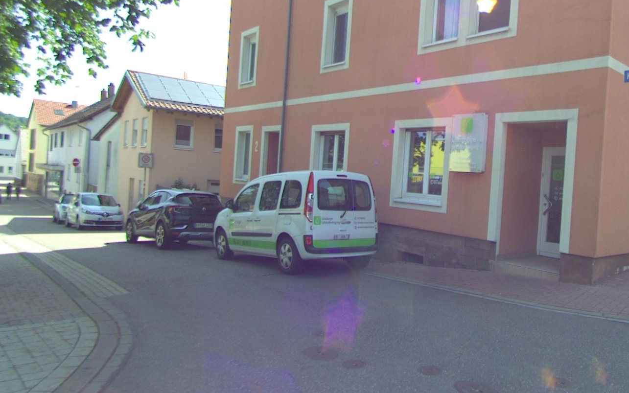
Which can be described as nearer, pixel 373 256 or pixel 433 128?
pixel 433 128

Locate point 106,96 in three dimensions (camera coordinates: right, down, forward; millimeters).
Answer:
(-11051, -5178, 27192)

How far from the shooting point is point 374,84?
385 inches

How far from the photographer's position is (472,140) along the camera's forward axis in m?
7.81

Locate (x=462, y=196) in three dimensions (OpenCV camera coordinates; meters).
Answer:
(2.50, 0.01, 7.96)

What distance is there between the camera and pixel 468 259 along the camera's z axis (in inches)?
310

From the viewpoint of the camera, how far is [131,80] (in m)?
24.4

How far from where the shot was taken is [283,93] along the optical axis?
41.4 feet

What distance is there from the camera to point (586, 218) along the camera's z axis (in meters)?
6.40

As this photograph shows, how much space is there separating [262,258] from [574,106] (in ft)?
17.1

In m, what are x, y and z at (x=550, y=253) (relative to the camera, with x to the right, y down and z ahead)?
(3.38, 0.79, 6.68)

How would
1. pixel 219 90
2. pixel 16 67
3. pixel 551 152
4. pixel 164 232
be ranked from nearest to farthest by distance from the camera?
pixel 551 152 < pixel 16 67 < pixel 164 232 < pixel 219 90

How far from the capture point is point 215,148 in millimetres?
15847

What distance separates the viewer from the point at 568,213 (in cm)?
648

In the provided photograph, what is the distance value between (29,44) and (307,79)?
5.61m

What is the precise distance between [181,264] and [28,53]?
15.0 ft

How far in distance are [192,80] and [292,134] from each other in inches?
666

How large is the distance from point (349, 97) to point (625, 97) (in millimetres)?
5320

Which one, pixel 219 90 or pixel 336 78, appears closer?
pixel 336 78

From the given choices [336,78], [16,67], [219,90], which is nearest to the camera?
[16,67]

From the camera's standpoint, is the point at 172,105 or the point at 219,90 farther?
the point at 172,105

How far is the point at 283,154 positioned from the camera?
41.2 feet

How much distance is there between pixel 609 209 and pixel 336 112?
232 inches
